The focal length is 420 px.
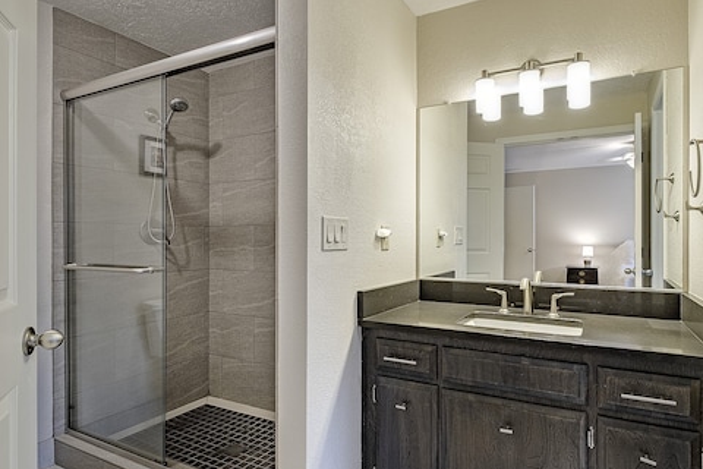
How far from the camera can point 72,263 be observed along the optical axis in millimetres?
2408

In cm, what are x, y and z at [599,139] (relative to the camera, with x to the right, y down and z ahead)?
(118, -45, 191)

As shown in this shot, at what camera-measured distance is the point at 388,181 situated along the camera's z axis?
6.71 feet

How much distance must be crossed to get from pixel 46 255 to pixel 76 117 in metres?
0.74

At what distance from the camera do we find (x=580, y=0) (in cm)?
190

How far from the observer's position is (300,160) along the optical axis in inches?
59.7

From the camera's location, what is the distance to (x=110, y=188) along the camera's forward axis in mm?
2399

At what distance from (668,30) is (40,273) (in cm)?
318

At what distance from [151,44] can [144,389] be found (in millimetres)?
2077

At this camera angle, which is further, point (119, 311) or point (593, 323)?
point (119, 311)

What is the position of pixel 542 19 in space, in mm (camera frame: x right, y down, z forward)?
(927, -1035, 1986)

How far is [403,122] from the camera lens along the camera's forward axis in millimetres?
2189

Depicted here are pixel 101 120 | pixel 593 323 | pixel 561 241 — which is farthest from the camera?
pixel 101 120

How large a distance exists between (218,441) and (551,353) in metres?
1.91

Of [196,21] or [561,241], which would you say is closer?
[561,241]

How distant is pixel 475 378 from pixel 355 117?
3.77 feet

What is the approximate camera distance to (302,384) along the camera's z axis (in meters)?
1.51

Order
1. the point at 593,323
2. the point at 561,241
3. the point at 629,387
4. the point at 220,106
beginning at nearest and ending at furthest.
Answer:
1. the point at 629,387
2. the point at 593,323
3. the point at 561,241
4. the point at 220,106

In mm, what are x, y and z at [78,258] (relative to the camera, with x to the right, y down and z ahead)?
(-1458, 133, 2410)

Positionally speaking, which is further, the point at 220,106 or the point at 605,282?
the point at 220,106

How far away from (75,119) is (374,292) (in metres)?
1.87

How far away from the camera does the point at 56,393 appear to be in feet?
7.71

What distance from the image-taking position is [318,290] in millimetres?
1556
